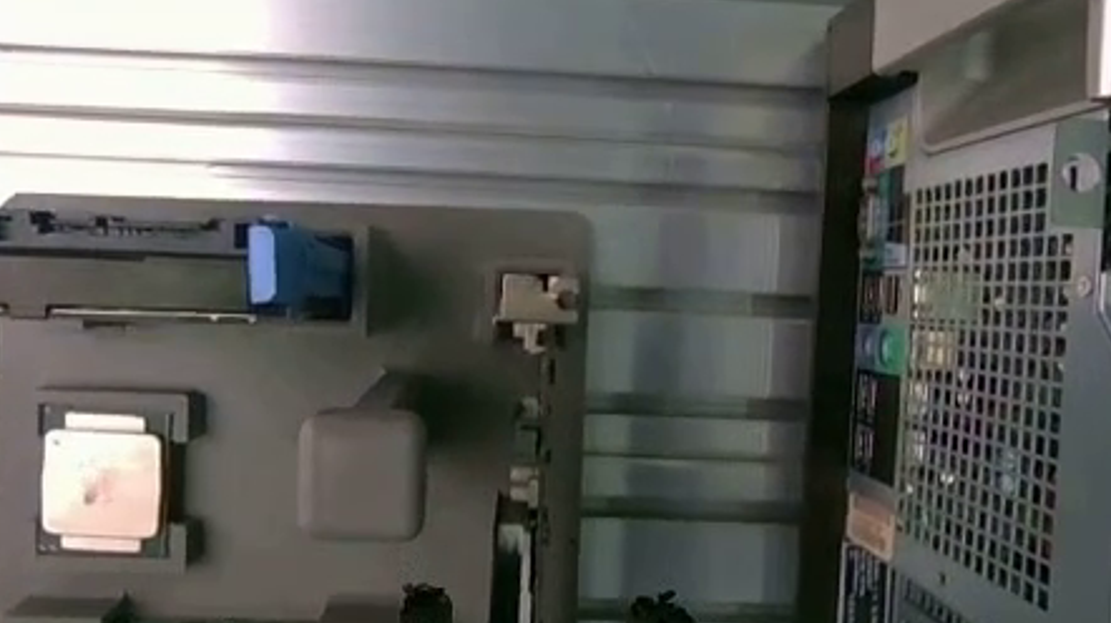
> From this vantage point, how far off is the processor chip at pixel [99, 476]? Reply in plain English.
Somewhere near 35 centimetres.
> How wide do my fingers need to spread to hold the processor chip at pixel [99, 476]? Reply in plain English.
Probably around 4 centimetres.
